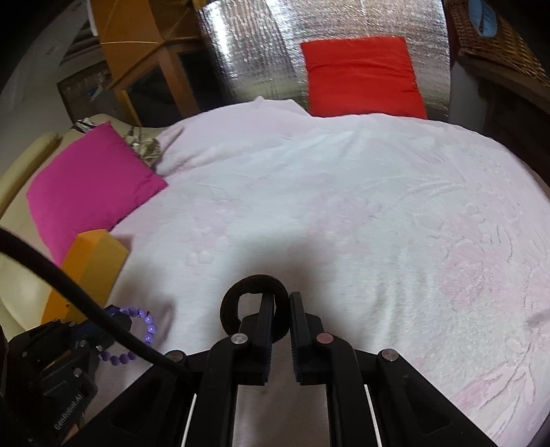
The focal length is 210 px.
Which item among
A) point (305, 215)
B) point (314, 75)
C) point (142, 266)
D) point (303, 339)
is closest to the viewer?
point (303, 339)

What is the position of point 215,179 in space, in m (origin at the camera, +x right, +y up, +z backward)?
(-0.124, 0.122, -0.388)

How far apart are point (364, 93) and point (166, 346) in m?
0.760

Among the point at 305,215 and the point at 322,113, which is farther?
the point at 322,113

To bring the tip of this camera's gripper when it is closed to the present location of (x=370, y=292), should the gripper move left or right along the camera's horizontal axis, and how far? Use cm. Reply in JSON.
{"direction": "right", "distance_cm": 8.0}

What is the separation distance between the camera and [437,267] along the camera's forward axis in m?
0.161

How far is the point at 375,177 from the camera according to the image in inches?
10.34

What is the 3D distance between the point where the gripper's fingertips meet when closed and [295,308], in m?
0.027

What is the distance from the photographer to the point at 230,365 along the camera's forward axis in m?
0.063

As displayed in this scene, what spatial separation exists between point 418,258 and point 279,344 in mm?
153

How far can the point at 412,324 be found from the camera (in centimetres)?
13.9

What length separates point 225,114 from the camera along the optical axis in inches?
19.75

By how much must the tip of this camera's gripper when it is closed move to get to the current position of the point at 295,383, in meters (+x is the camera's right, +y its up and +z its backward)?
(0.012, -0.073, -0.008)

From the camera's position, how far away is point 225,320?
123mm

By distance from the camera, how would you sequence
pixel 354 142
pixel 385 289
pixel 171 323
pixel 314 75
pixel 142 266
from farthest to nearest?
pixel 314 75 > pixel 354 142 > pixel 142 266 > pixel 171 323 > pixel 385 289

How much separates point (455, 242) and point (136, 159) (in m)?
0.671

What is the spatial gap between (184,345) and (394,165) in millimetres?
366

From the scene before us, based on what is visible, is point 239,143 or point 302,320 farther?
point 239,143

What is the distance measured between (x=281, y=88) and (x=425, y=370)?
3.270ft

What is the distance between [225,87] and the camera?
771 millimetres

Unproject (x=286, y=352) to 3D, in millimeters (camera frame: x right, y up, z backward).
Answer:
(7, -91, -157)

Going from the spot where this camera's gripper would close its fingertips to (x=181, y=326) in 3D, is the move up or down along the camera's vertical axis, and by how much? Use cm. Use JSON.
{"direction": "down", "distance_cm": 5.3}

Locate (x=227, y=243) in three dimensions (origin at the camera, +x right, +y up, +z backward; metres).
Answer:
(-0.063, -0.002, -0.257)

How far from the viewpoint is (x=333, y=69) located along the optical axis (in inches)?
20.42

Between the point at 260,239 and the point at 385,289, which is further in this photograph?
the point at 260,239

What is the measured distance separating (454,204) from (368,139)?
8.66 inches

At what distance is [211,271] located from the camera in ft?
0.775
